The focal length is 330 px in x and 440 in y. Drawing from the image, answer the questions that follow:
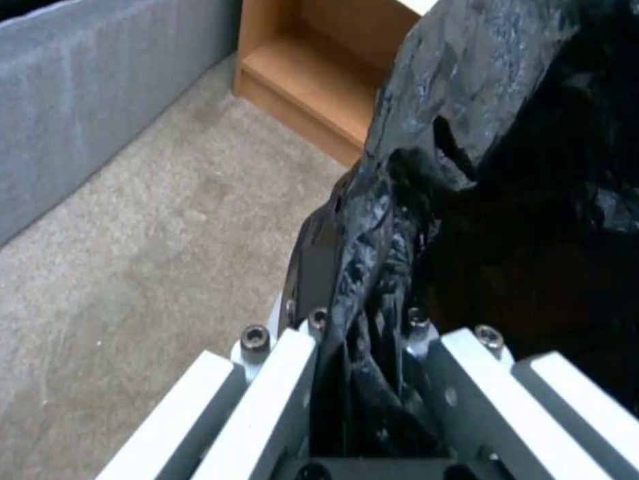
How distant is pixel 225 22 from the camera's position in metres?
0.74

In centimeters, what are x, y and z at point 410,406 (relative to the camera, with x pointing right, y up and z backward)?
(2.5, -3.4, -9.1)

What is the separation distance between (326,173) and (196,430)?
0.66 metres

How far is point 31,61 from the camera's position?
36.9 centimetres

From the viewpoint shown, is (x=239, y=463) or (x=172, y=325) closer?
(x=239, y=463)

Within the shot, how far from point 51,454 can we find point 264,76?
58.9 centimetres

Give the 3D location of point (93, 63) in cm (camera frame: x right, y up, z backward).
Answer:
(-30.7, 17.9, -44.7)

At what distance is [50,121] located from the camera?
0.42m

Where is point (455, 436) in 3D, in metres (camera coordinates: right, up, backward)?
(0.035, -0.037, -0.085)

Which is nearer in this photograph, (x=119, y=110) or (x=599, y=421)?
(x=599, y=421)

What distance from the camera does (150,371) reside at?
0.41 m

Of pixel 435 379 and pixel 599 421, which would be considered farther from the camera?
pixel 435 379

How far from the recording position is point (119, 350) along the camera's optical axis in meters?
0.41

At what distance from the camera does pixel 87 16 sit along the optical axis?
0.42 m

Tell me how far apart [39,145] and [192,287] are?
0.23 metres

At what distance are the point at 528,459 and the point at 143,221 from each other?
0.56 m

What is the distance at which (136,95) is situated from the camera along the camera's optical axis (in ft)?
1.80

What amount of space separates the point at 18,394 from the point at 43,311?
80 millimetres

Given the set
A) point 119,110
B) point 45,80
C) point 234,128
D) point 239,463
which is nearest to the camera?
point 239,463

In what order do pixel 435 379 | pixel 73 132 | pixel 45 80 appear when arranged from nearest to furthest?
pixel 435 379 → pixel 45 80 → pixel 73 132

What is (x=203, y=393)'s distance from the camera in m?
0.07

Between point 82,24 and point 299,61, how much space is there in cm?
45.9

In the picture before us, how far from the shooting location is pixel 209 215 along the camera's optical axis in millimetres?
564
